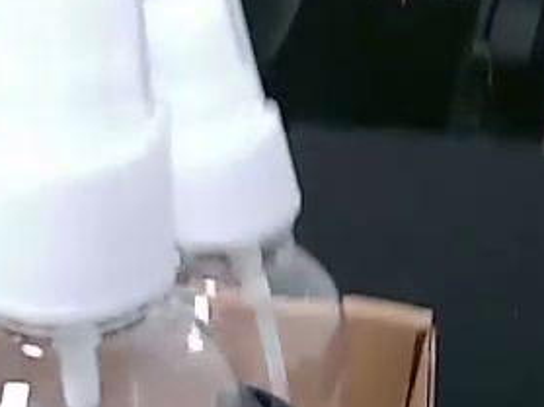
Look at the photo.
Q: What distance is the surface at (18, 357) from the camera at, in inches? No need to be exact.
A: roughly 4 in
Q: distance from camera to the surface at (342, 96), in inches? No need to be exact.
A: roughly 81 in
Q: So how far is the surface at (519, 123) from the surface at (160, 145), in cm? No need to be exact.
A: roughly 217 cm
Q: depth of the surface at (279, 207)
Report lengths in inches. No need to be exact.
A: roughly 6 in
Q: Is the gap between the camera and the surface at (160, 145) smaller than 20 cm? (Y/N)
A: Y
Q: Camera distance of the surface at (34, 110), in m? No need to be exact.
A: roughly 0.09 m
